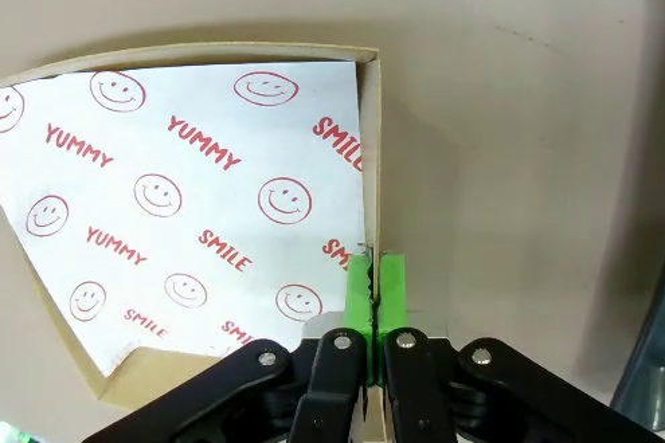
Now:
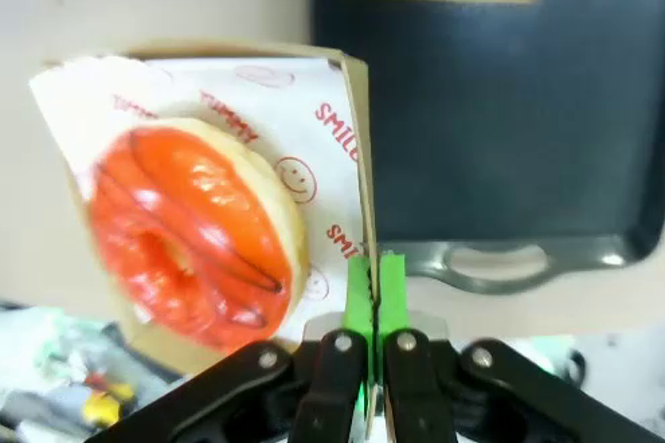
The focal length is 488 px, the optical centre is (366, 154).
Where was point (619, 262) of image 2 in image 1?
out of view
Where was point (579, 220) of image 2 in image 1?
out of view
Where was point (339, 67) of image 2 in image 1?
moved
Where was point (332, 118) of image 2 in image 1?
moved
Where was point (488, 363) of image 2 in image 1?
on the gripper
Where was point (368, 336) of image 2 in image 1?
on the gripper
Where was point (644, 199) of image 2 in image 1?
out of view
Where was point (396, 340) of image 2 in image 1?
on the gripper
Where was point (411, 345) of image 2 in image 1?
on the gripper
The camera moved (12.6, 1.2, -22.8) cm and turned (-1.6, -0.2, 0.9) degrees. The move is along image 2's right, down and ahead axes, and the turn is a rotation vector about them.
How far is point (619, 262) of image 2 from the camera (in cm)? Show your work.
Same point in image 1: out of view, so can't triangulate
Estimated depth ≈ 38.2 cm
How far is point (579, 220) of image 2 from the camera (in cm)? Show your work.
Same point in image 1: out of view, so can't triangulate
Estimated depth ≈ 38.7 cm
